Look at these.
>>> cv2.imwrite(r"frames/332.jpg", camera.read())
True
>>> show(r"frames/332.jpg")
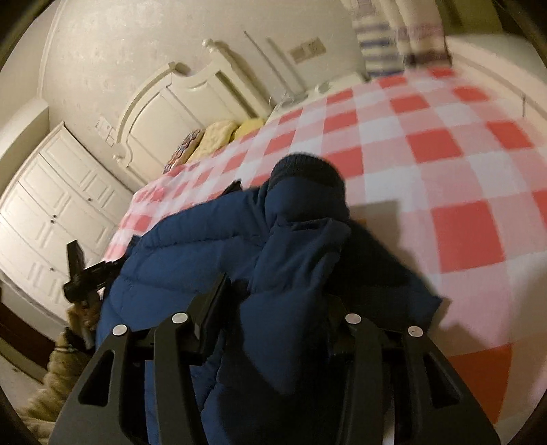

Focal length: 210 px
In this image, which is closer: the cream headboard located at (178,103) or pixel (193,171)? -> That's pixel (193,171).
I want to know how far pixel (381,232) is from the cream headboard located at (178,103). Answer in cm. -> That's roughly 134.3 centimeters.
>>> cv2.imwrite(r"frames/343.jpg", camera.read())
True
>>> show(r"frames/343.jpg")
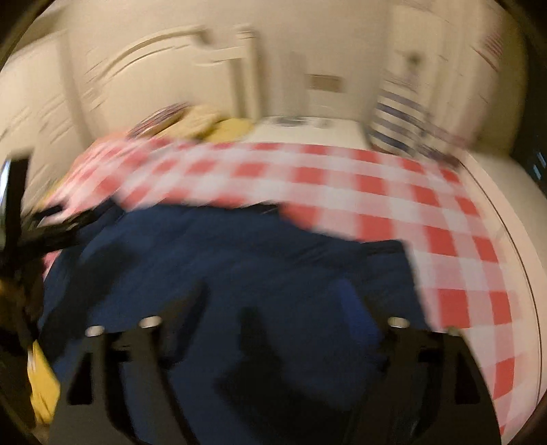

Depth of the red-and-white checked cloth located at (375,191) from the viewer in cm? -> I'd say 31.4 centimeters.
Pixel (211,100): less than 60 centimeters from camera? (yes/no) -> no
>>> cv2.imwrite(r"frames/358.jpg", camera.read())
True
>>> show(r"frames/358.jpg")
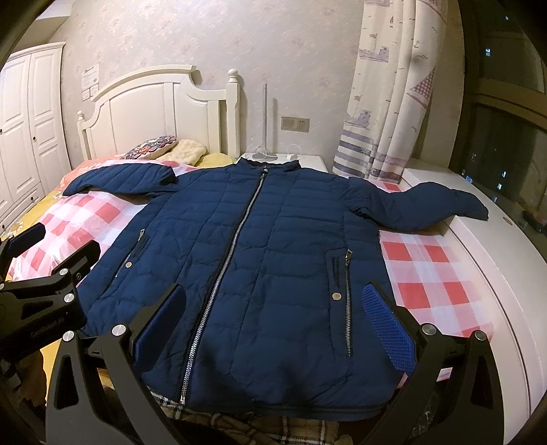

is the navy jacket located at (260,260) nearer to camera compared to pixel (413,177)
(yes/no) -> yes
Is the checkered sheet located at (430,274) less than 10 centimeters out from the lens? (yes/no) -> no
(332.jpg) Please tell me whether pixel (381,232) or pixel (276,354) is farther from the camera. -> Pixel (381,232).
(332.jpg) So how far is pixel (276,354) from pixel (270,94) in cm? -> Somewhere around 116.1 centimeters.
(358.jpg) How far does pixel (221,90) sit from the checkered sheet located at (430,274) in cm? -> ~126.6 centimeters
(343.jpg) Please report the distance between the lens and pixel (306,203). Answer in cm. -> It's about 30.4 centimeters away.
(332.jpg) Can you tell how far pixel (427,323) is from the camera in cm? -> It's about 8.7 centimeters away.
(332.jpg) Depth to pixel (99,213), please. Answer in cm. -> Maybe 164.7 centimeters.
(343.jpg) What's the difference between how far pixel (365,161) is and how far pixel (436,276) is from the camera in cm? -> Pixel (365,161) sits 18.1 centimeters further back.
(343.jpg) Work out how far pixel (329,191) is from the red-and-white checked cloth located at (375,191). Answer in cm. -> About 7.9 centimeters.
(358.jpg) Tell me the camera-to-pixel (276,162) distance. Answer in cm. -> It's 111.6 centimeters away.
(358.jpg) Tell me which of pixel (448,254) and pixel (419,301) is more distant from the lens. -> Pixel (448,254) is further.
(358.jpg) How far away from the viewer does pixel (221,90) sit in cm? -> Roughly 100.6 centimeters.
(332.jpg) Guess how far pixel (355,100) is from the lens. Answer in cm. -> Depth: 28.8 centimeters.
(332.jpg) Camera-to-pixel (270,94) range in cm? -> Roughly 96.2 centimeters from the viewpoint.
